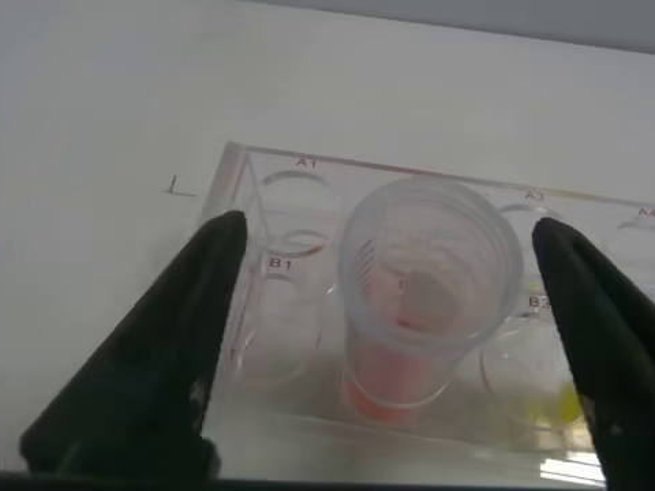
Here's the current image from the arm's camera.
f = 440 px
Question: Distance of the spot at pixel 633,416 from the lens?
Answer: About 7.1 cm

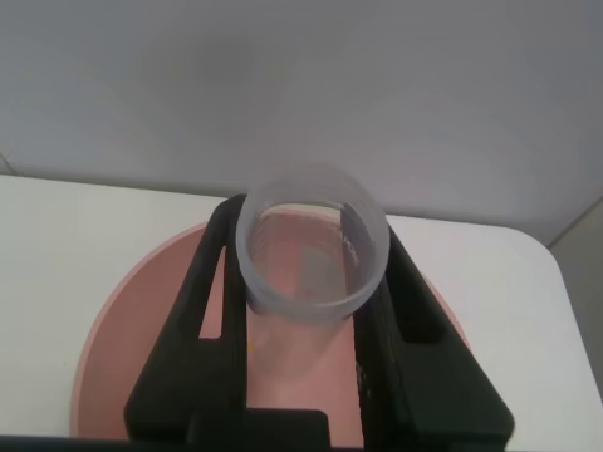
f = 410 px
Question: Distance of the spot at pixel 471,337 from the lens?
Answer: About 24.4 cm

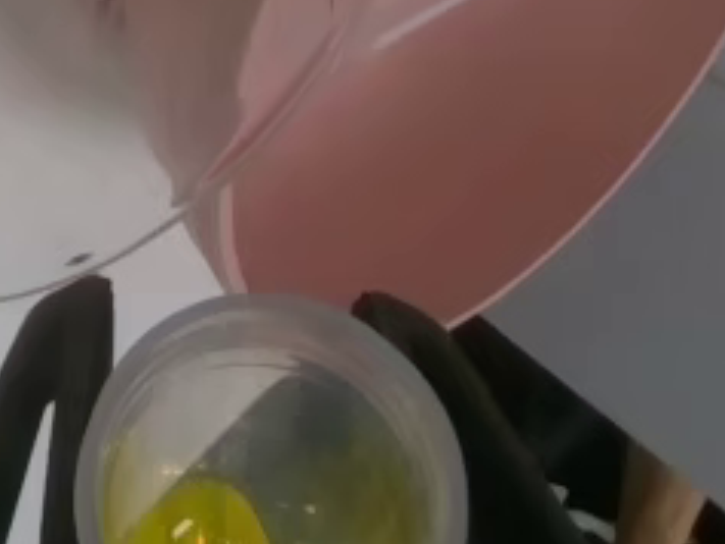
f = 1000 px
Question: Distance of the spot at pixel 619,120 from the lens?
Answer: About 26.3 cm

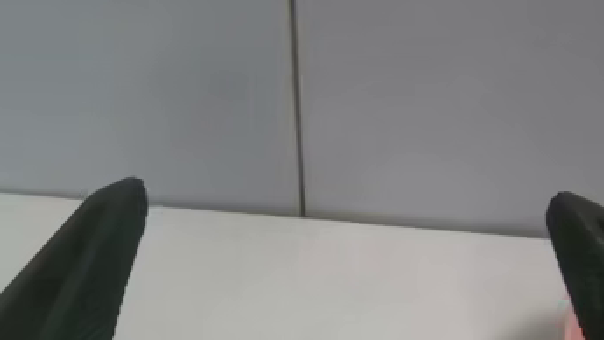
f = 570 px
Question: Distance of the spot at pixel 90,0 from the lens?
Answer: About 31.3 cm

